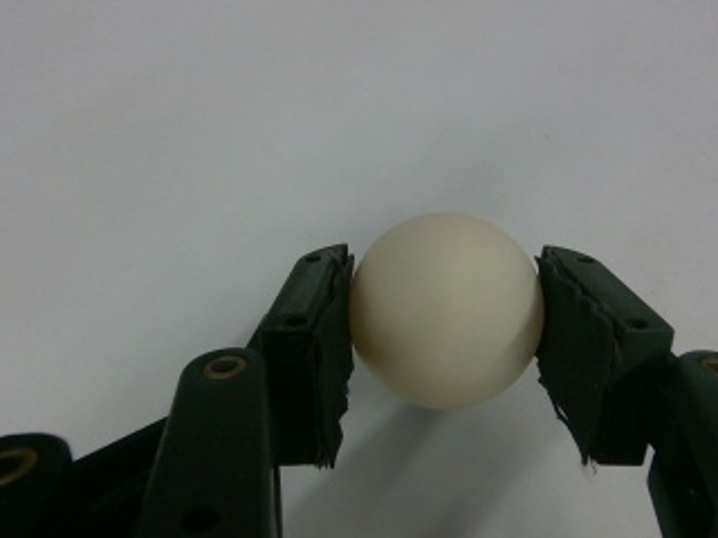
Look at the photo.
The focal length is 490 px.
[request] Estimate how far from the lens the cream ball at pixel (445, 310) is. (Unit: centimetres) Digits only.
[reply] 7.6
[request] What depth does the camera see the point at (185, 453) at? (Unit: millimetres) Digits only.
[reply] 57
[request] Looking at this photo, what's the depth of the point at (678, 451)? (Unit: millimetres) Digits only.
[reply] 56
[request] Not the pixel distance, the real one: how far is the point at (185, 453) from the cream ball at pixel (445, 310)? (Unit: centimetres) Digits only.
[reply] 4.1
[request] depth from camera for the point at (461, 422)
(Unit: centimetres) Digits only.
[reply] 13.5
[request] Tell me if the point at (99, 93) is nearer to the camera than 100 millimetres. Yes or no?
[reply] No
